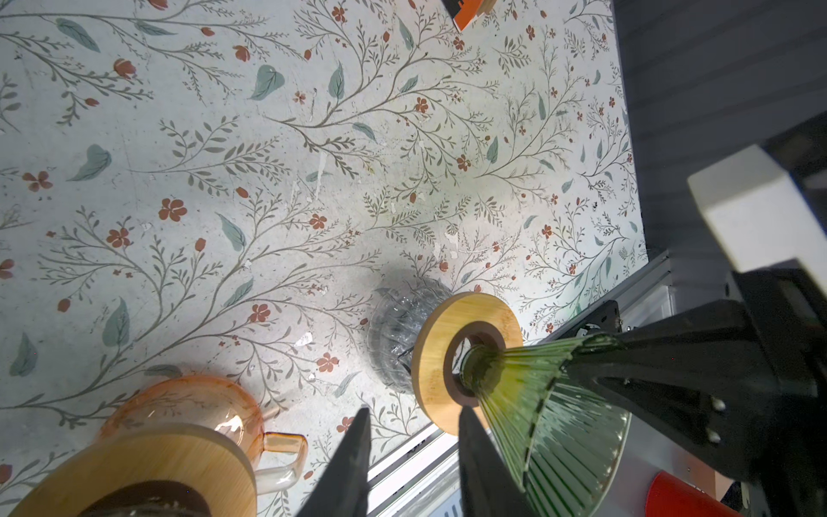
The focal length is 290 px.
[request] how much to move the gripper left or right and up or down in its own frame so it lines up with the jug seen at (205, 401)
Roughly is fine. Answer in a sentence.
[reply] To center the jug seen at (205, 401) on the tool axis, the gripper moves 0.16 m to the left and 0.10 m down.
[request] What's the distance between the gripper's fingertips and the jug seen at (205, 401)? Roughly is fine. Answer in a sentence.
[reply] The jug seen at (205, 401) is located 0.21 m from the end effector's fingertips.
